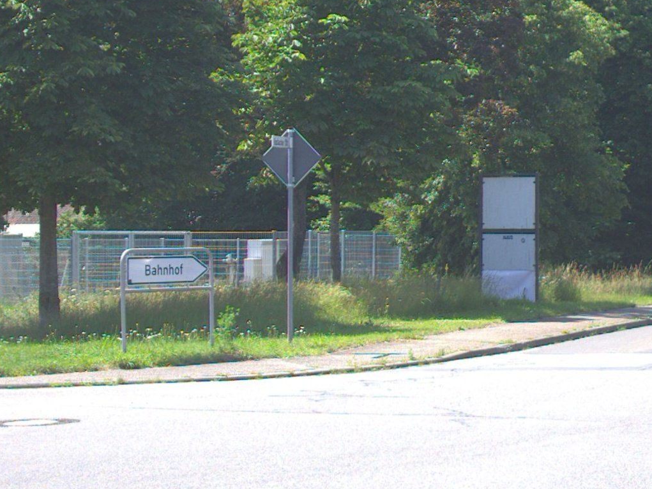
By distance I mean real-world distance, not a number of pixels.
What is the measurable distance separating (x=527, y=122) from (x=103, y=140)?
1641 cm

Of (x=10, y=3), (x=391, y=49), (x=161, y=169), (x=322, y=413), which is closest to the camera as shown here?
(x=322, y=413)

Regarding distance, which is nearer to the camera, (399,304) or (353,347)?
(353,347)

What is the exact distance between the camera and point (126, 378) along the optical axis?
76.4 feet

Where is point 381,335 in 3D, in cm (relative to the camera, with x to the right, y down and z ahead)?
(76, 123, 2986)

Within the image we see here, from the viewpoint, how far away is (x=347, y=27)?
1500 inches

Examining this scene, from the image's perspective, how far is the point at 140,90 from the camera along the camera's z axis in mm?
36116

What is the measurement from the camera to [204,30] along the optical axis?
33.9m

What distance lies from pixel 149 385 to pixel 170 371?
213cm

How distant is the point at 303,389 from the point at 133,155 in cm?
1308

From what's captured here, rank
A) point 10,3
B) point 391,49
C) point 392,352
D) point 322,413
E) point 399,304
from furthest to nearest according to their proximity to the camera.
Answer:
point 391,49
point 399,304
point 10,3
point 392,352
point 322,413

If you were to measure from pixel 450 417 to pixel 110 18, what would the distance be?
1721 cm

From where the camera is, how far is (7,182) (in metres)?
35.1

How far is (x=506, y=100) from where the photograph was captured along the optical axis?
47.5m

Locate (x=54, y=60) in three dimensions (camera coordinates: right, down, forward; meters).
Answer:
(-3.99, -2.68, 32.32)

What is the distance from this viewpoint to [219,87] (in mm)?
35602

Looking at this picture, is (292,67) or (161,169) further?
(292,67)

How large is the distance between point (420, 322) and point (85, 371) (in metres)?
10.1

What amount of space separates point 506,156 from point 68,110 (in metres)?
16.6

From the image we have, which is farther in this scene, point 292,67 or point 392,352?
point 292,67

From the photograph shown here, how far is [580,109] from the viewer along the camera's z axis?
2242 inches

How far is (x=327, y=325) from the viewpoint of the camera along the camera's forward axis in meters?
33.2

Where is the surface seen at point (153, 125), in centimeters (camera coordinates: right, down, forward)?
(-266, -182, 3386)
